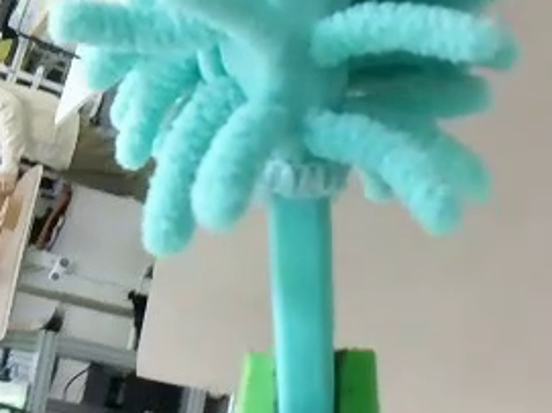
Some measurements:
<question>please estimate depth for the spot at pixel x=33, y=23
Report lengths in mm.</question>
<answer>5053 millimetres</answer>
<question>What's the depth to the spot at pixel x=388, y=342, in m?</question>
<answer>0.693 metres</answer>
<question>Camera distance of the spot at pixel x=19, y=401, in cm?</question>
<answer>222.3 centimetres</answer>
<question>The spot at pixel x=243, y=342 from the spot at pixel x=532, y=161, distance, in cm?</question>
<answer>46.4 centimetres</answer>
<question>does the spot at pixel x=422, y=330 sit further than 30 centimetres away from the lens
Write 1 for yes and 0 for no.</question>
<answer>1</answer>
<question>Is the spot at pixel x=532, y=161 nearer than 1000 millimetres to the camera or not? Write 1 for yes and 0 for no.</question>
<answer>1</answer>
